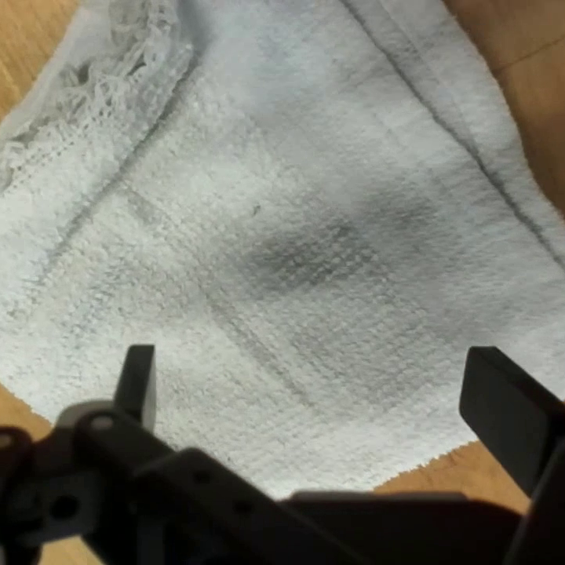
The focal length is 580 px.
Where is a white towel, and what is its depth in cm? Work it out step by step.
Pixel: (247, 198)
Edge pixels: (16, 395), (507, 111)
Apparent size = √((507 - 16)² + (395 - 111)²) = 567 px
Physical size ≈ 21.6 cm
Depth = focal length × physical size / apparent size = 580 × 21.6 / 567 = 22.1 cm
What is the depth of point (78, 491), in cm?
11.2
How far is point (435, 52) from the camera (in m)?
0.183
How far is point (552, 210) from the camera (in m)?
0.187
